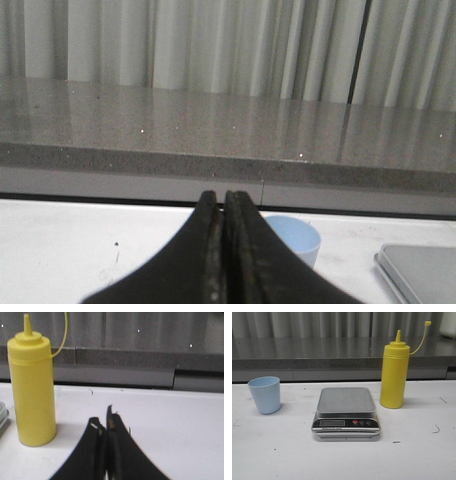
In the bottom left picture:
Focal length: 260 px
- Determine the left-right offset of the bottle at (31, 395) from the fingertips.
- 10.6cm left
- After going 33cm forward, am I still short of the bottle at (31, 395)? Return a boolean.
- False
